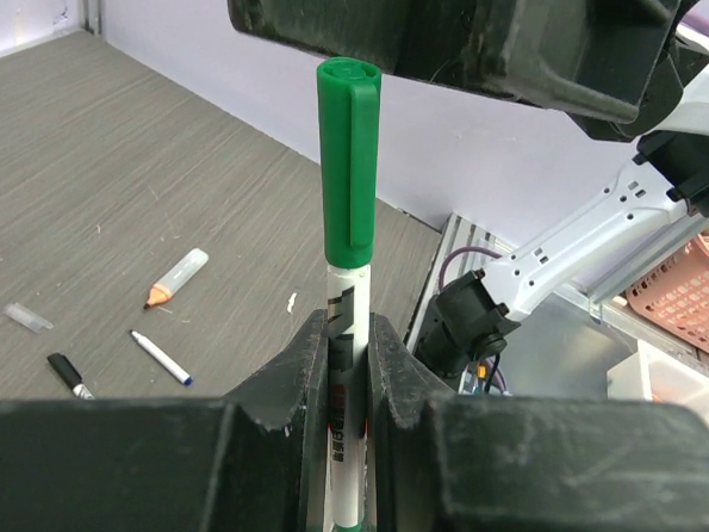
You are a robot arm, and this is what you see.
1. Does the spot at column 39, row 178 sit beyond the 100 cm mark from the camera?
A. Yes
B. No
B
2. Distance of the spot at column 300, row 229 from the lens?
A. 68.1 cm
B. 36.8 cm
A
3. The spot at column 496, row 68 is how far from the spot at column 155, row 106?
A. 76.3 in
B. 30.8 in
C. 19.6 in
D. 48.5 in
B
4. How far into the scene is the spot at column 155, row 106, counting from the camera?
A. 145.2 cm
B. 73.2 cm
B
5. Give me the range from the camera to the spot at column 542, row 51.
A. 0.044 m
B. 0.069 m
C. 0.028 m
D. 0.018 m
B
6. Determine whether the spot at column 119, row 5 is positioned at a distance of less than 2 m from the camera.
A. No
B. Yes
B
